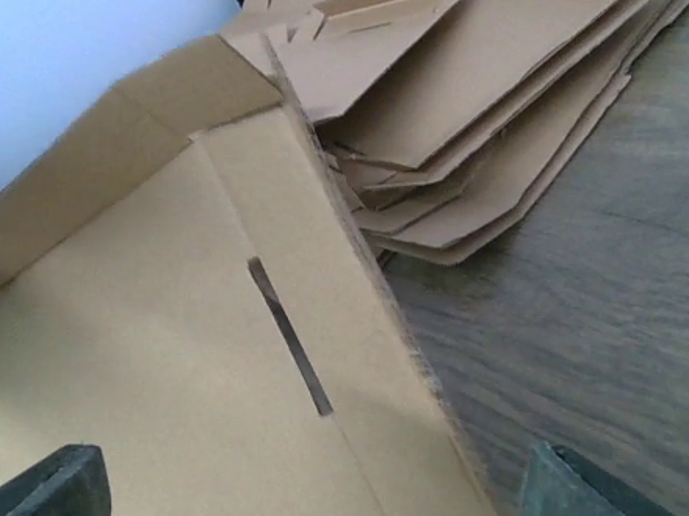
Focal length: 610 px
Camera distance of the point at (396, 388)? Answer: 15.9 cm.
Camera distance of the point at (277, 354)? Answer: 18.2 cm.
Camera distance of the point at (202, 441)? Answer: 19.2 cm.
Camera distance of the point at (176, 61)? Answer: 14.8 cm.
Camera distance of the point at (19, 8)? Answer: 68.0 cm.
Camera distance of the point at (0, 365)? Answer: 21.8 cm.
